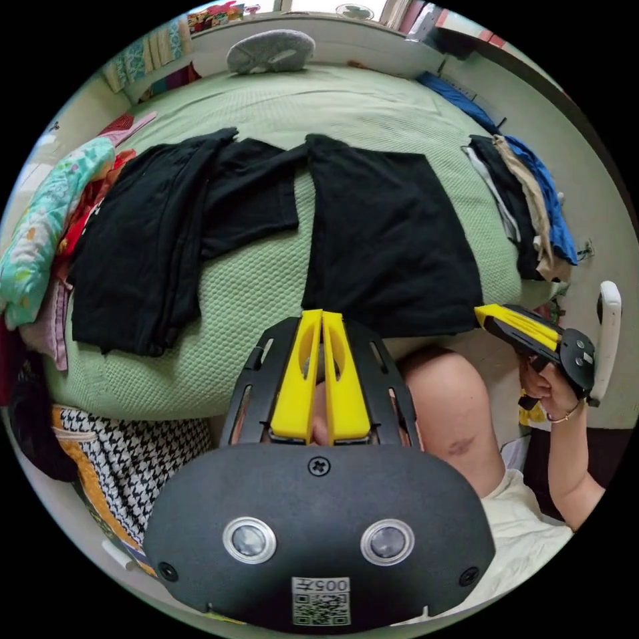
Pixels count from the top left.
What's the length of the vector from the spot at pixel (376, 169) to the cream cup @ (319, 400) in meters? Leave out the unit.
No cream cup in view

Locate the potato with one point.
Not in this picture

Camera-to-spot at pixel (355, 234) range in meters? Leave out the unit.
0.24

